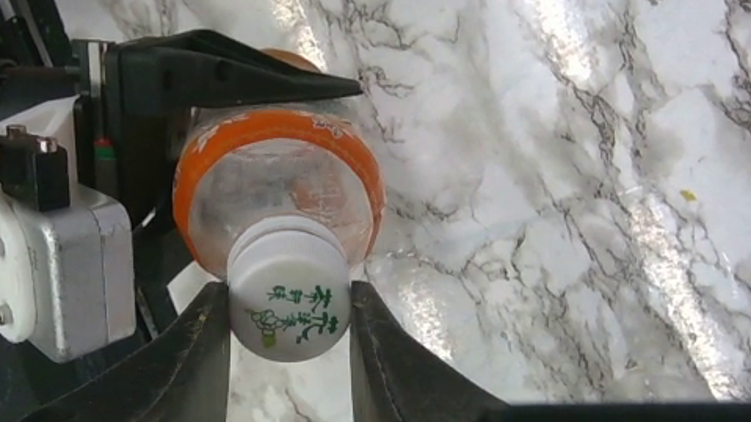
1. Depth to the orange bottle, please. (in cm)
18.2 cm
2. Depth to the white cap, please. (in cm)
13.6 cm
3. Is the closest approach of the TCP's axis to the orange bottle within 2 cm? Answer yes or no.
Yes
